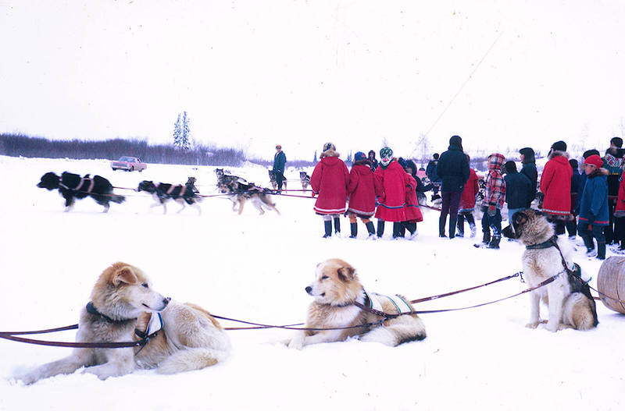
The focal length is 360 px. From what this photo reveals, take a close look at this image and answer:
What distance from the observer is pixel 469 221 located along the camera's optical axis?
828 cm

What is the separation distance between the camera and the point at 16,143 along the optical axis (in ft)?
134

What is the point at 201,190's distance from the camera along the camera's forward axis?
19.5m

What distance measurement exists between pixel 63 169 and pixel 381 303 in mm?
24927

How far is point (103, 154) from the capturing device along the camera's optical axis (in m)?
44.4

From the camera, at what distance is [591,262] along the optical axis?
6.34 metres

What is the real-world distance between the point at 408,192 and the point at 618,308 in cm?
464

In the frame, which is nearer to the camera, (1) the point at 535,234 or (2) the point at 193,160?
(1) the point at 535,234

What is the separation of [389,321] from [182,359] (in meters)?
1.74

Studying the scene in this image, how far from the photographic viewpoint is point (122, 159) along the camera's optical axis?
31719 mm

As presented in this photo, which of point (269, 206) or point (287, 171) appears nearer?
point (269, 206)

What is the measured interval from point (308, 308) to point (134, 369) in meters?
1.47

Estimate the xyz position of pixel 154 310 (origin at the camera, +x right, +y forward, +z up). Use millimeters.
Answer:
(-1113, 2562, -742)

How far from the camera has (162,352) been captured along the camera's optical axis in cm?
265

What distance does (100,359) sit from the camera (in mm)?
2467

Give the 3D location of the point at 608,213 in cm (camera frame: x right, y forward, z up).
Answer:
(519, 639, -14)

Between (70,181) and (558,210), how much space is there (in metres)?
11.5

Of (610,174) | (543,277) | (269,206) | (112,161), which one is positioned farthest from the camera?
(112,161)

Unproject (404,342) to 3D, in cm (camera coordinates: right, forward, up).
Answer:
(77, 304, -115)

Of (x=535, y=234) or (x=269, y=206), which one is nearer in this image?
(x=535, y=234)

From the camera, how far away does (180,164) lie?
42.5 metres

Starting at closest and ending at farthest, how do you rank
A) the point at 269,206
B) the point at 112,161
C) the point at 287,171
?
the point at 269,206
the point at 112,161
the point at 287,171

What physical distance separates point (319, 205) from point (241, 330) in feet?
14.0
